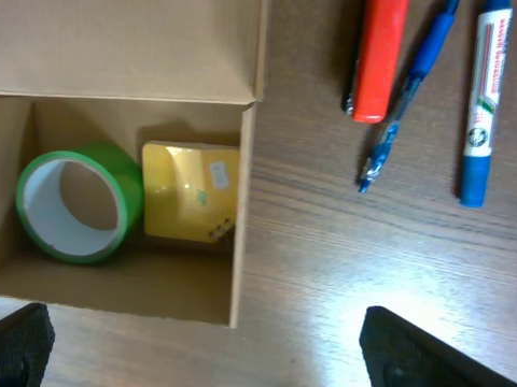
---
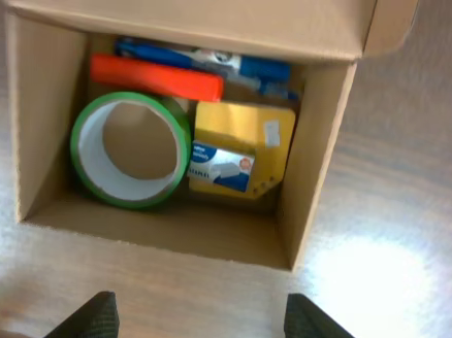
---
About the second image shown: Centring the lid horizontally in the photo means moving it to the left.
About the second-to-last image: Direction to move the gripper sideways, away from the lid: right.
